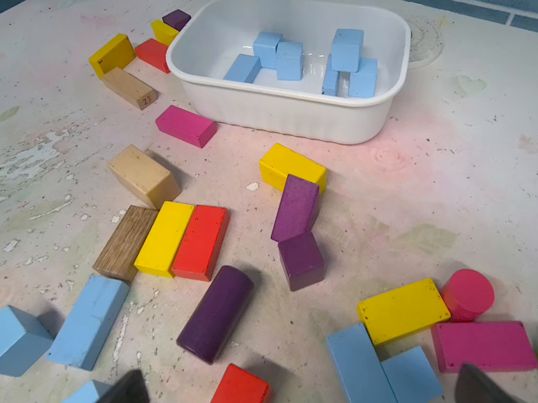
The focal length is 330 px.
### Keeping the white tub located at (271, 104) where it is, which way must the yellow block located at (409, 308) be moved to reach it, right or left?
left

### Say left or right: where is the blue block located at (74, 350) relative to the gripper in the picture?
left

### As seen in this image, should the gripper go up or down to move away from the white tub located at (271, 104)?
down

